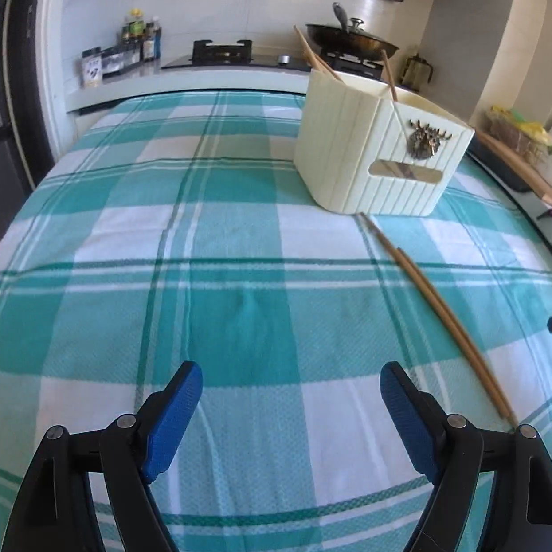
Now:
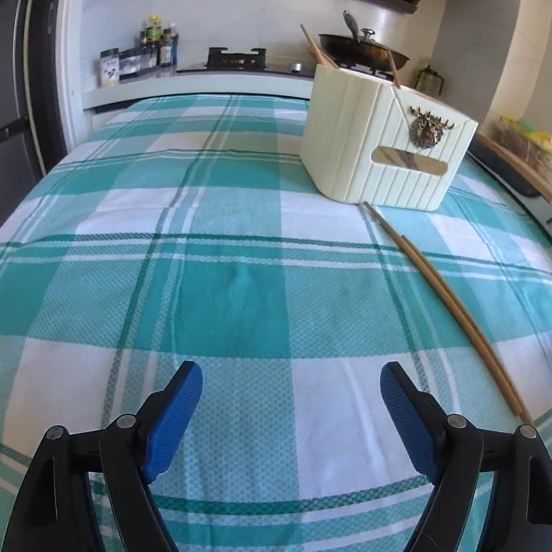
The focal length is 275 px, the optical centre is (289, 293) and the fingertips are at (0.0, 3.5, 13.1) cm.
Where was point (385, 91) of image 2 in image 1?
[385, 106]
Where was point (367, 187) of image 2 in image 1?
[363, 198]
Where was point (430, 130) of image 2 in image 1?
[427, 142]
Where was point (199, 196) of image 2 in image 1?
[196, 214]
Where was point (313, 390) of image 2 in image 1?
[322, 411]
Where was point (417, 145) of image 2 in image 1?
[414, 156]
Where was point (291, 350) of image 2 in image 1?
[301, 376]
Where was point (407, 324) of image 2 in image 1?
[404, 341]
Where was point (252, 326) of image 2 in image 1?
[262, 355]
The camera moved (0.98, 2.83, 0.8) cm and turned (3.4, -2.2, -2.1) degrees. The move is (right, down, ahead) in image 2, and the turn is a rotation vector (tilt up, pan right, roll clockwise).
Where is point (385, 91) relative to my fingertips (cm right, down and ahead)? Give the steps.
Match in image 1: (385, 106)
Lens distortion: too large to triangulate
Estimated depth ≈ 16.7 cm
Right of the camera ≈ 7.8 cm
Down from the camera ≈ -16.3 cm
Offset = (right, down, depth) - fingertips = (7.8, -16.3, 16.7) - (0.0, 3.5, 13.1) = (7.8, -19.8, 3.6) cm
Would closing now pinch that exact spot? no
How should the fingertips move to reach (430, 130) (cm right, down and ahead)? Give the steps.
Match in image 1: (427, 142)
Lens distortion: too large to triangulate
Estimated depth ≈ 19.7 cm
Right of the camera ≈ 13.0 cm
Down from the camera ≈ -15.1 cm
Offset = (right, down, depth) - fingertips = (13.0, -15.1, 19.7) - (0.0, 3.5, 13.1) = (13.0, -18.6, 6.6) cm
Would closing now pinch that exact spot? no
